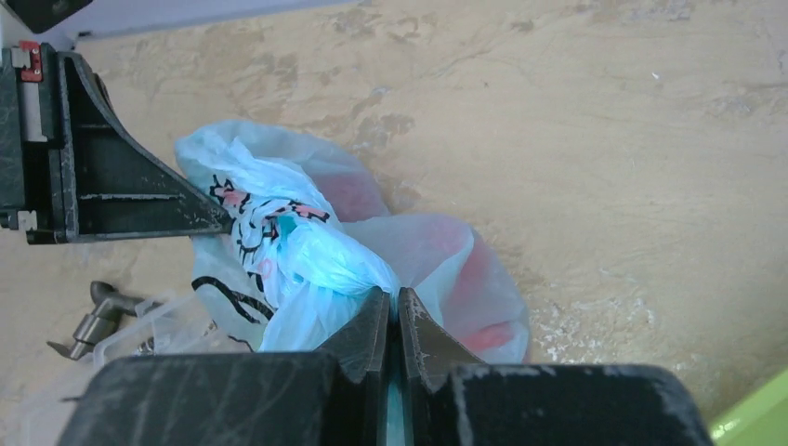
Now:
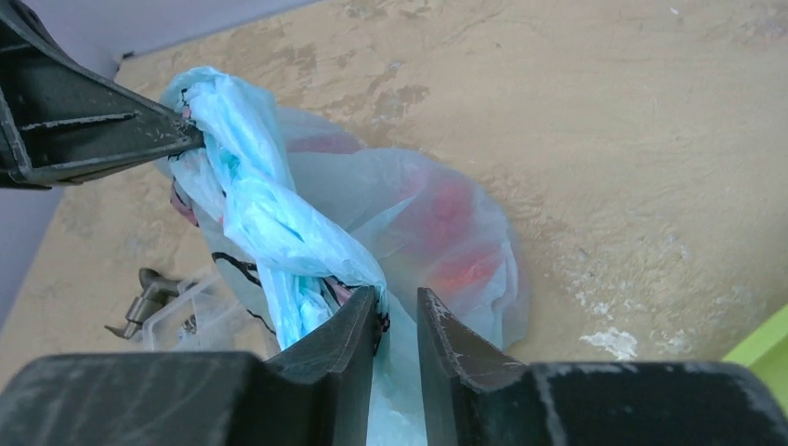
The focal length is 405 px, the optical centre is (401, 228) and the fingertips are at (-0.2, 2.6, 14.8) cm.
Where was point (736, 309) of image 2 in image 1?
[693, 377]
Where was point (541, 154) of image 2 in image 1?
[522, 203]
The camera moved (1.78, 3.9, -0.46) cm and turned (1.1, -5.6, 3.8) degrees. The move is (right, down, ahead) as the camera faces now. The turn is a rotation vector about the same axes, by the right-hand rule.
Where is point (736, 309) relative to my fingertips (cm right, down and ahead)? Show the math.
Match in image 1: (693, 377)
Lens distortion: small
Corrected for the turn = (693, 377) rotated by (-1.1, 5.6, -3.8) degrees = (771, 376)
Disparity in y = 376 - 309 = 67 px
Pixels from centre = 376 - 228 = 148 px
Depth = (focal length · move down - pixels from centre · move ahead) / disparity = (405 · 3.9 - 148 · (-0.46)) / 67 = (1579.5 - (-68.08)) / 67 = 1647.58 / 67 = 24.6 cm
Right of the camera ≈ 20.7 cm
Down from the camera ≈ 5.0 cm
From the fingertips = (right, down, depth) - fingertips = (20.7, 5.0, 24.6) - (-0.2, 2.6, 14.8) = (20.9, 2.4, 9.8) cm
If I closed now, would that point be between the fingertips? no
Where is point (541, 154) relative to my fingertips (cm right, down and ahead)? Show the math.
Match in image 1: (522, 203)
Lens distortion: small
Corrected for the turn = (522, 203) rotated by (-1.1, 5.6, -3.8) degrees = (565, 200)
Disparity in y = 200 - 154 = 46 px
Pixels from centre = 200 - 228 = -28 px
Depth = (focal length · move down - pixels from centre · move ahead) / disparity = (405 · 3.9 - (-28) · (-0.46)) / 46 = (1579.5 - 12.88) / 46 = 1566.62 / 46 = 34.1 cm
Right of the camera = (x - centre x) · depth / focal length = (541 - 401) · 34.1 / 405 = 11.8 cm
Down from the camera = (y - centre y) · depth / focal length = (154 - 228) · 34.1 / 405 = -6.2 cm
From the fingertips = (right, down, depth) - fingertips = (11.8, -6.2, 34.1) - (-0.2, 2.6, 14.8) = (12.0, -8.8, 19.3) cm
If I closed now, would that point be between the fingertips? no
